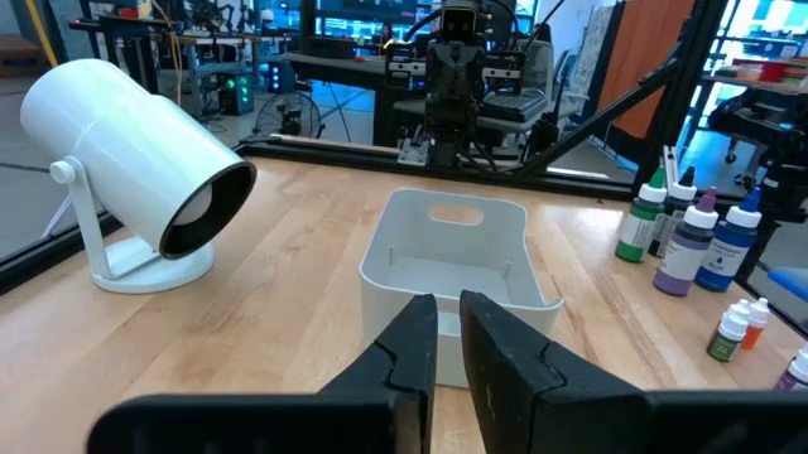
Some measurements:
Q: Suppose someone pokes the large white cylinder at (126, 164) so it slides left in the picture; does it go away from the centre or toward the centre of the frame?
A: away from the centre
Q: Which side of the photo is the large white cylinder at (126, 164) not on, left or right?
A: right
